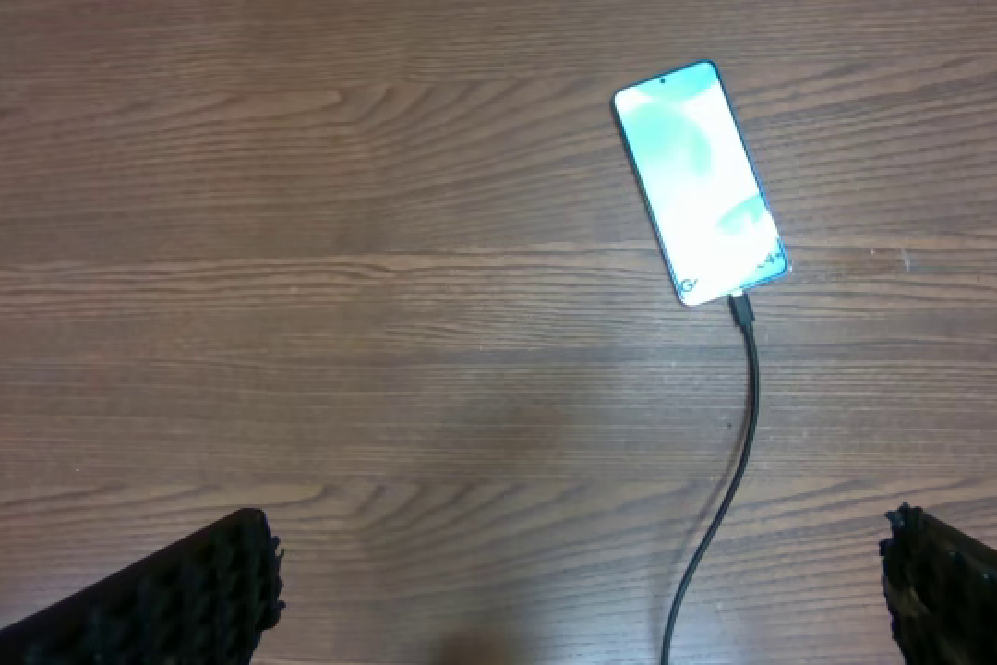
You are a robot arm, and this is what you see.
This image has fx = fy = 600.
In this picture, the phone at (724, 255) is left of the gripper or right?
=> Right
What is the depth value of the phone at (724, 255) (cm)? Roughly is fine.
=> 40 centimetres
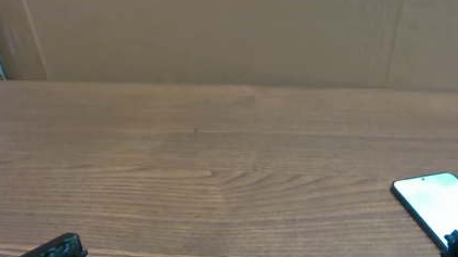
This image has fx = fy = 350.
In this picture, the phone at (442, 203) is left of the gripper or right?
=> Right
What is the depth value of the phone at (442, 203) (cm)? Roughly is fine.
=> 34 centimetres
